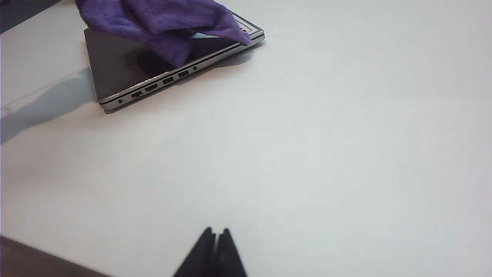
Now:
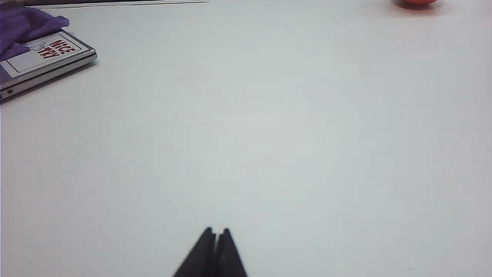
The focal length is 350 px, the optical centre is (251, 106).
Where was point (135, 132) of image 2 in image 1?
[303, 112]
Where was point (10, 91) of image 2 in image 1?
[195, 68]
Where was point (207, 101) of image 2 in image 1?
[377, 84]
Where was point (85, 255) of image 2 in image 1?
[263, 225]
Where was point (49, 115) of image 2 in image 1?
[226, 91]
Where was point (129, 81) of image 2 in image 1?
[294, 61]
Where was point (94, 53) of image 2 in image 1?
[262, 34]
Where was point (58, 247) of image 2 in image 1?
[240, 212]
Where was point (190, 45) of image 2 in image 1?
[355, 25]
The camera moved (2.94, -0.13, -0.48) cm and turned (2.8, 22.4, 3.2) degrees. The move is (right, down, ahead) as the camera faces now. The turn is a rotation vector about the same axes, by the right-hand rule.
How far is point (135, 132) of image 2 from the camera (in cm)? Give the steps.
In image 1: (303, 112)
Lens distortion: small
Corrected for the turn = (303, 112) rotated by (-2.8, -22.4, -3.2) degrees = (165, 131)
Parallax in x = 165 - 135 = 30 px
Pixels from centre = 165 - 251 = -86 px
Depth = (focal length * move right - pixels from centre * move ahead) / parallax = (350 * 2.94 - (-86) * (-0.48)) / 30 = (1029 - 41.28) / 30 = 987.72 / 30 = 32.9 cm
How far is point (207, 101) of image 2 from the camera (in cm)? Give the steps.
In image 1: (377, 84)
Lens distortion: small
Corrected for the turn = (377, 84) rotated by (-2.8, -22.4, -3.2) degrees = (234, 99)
Parallax in x = 234 - 207 = 27 px
Pixels from centre = 234 - 251 = -17 px
Depth = (focal length * move right - pixels from centre * move ahead) / parallax = (350 * 2.94 - (-17) * (-0.48)) / 27 = (1029 - 8.16) / 27 = 1020.84 / 27 = 37.8 cm
